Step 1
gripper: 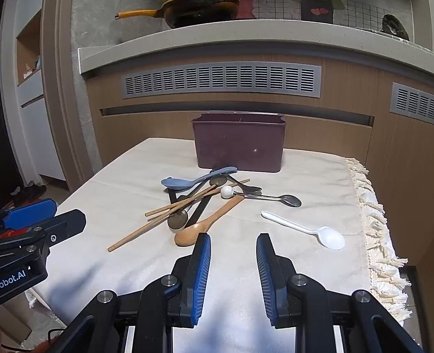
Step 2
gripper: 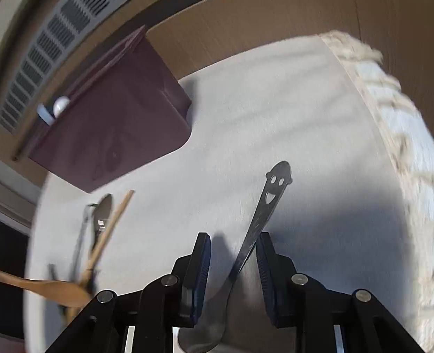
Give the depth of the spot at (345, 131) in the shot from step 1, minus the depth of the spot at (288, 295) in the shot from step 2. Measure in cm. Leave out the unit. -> 40.0
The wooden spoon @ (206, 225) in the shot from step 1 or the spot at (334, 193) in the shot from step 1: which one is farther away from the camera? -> spot at (334, 193) in the shot from step 1
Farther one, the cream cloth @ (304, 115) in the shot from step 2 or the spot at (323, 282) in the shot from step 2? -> cream cloth @ (304, 115) in the shot from step 2
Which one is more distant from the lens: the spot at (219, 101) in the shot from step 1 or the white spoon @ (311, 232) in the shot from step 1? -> spot at (219, 101) in the shot from step 1
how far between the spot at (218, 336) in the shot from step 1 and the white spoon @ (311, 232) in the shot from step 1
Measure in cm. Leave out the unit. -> 18.7
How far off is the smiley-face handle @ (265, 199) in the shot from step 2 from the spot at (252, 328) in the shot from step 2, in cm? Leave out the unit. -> 7.6
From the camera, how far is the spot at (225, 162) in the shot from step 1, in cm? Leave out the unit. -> 45.1
